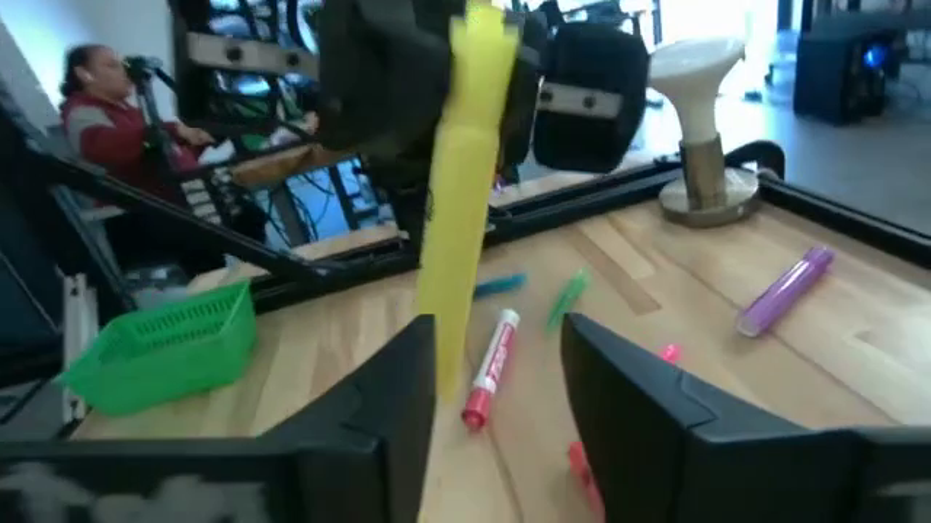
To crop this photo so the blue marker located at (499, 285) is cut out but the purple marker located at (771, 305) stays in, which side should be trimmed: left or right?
left
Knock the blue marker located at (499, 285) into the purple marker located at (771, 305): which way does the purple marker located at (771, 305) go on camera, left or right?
right
